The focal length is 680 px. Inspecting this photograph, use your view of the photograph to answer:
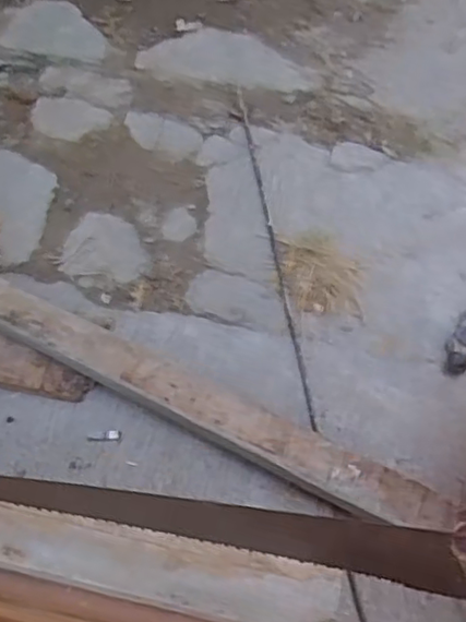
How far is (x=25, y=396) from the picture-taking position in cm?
75.7

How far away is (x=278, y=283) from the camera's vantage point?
2.872ft

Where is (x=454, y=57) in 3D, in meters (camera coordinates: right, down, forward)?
(0.338, -0.388, 1.136)

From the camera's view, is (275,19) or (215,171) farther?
(275,19)

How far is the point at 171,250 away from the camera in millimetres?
886

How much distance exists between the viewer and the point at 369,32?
115.6 cm

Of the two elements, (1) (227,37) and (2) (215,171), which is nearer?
(2) (215,171)

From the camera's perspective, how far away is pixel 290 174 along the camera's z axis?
958mm

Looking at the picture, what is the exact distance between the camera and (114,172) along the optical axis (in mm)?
933

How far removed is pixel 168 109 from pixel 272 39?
0.23 metres

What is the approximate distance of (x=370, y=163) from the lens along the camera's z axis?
990 mm

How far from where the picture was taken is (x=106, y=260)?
86.6cm

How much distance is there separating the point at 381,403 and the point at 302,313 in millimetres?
143

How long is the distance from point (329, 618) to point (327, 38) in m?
0.94

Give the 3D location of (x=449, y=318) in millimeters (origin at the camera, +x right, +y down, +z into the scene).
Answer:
(265, 13, 875)

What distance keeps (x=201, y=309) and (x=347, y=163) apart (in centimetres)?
31.3

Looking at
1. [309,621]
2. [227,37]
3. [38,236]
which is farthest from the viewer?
[227,37]

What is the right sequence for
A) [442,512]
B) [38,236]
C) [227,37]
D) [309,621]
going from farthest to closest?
[227,37], [38,236], [442,512], [309,621]

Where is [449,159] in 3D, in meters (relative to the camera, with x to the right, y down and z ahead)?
(0.300, -0.208, 1.017)

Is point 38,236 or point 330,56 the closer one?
point 38,236

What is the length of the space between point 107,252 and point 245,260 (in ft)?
0.58

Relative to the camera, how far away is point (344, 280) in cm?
88.5
